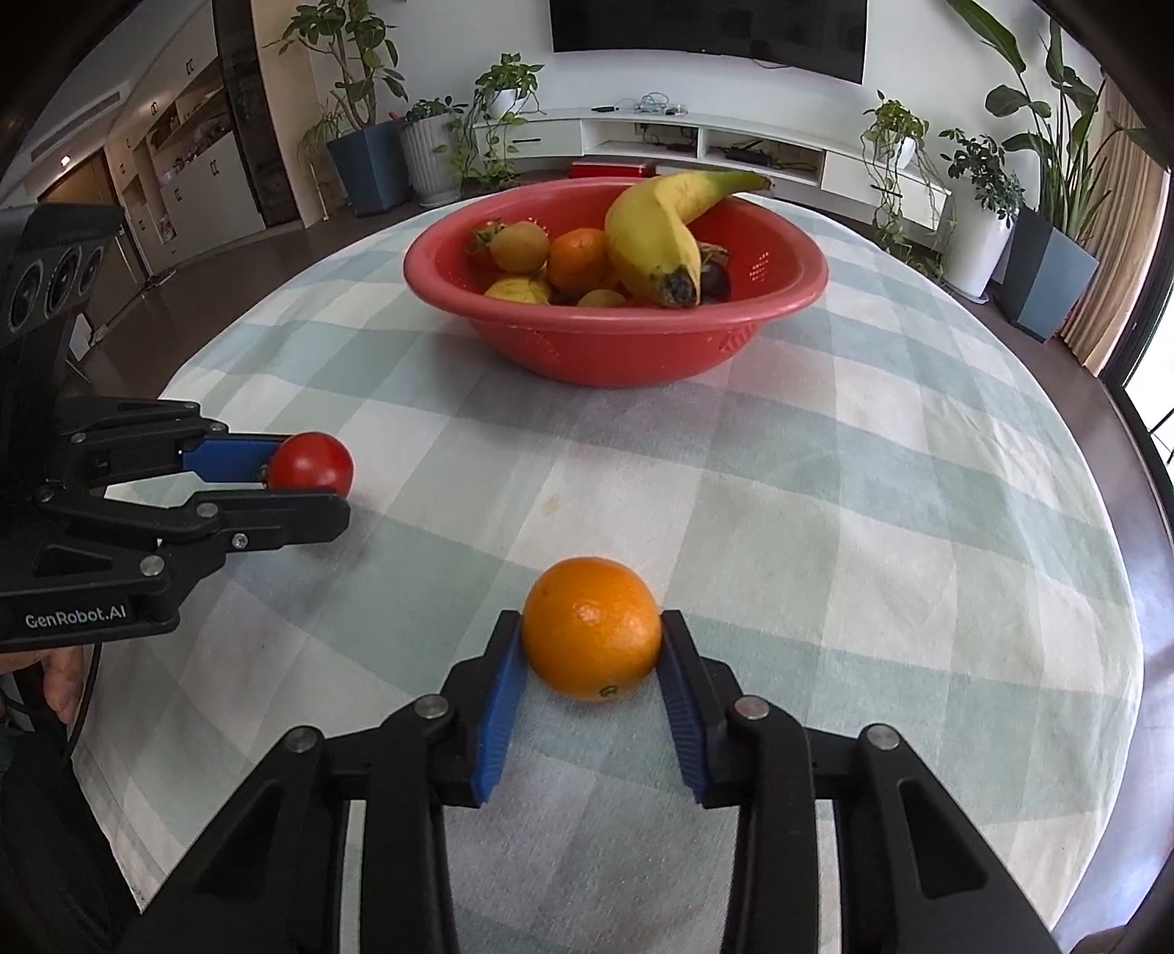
Q1. If the tomato seen at (312, 459) were dragged vertically to the bottom of the photo, would the bottom-left quarter contain it?
A1. yes

Q2. Suppose the picture is drawn on a screen starting at its top row. Which shows up first, the orange seen at (588, 614) or the tomato seen at (312, 459)?
A2. the tomato

